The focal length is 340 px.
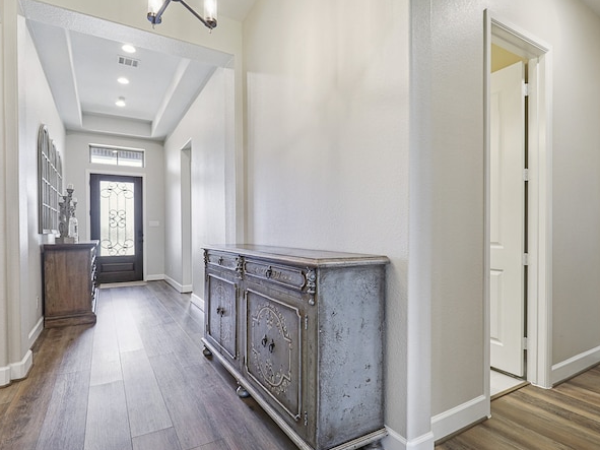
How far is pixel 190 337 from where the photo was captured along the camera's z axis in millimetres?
3342

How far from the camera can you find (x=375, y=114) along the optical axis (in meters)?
1.71

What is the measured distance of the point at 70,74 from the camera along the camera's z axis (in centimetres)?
422

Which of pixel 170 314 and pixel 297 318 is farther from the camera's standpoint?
pixel 170 314

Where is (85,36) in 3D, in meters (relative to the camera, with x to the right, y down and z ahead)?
(-2.40, -2.11, 3.79)

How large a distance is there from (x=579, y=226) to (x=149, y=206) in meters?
6.90

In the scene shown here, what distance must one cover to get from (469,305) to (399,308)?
564mm

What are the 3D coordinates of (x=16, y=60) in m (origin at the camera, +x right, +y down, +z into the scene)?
(-2.02, -1.17, 2.40)

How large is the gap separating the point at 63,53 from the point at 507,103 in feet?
14.6

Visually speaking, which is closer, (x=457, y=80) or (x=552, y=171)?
(x=457, y=80)

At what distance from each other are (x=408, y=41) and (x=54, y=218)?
472 cm

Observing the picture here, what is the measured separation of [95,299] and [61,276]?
1.03 meters

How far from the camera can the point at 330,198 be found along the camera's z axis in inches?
80.9

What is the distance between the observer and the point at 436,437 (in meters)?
1.68

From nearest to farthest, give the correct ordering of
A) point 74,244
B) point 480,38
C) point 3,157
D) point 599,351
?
point 480,38 < point 3,157 < point 599,351 < point 74,244

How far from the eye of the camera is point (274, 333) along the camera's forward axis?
1.75m

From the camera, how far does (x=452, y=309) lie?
5.79 feet

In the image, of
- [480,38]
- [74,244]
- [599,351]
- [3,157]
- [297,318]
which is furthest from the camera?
[74,244]

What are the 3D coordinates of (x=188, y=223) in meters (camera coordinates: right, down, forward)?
(-1.93, -0.01, 5.80)

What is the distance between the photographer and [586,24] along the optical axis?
2736 millimetres

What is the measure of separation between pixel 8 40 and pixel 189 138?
3002mm

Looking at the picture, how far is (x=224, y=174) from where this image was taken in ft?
11.7

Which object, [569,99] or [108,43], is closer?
[569,99]
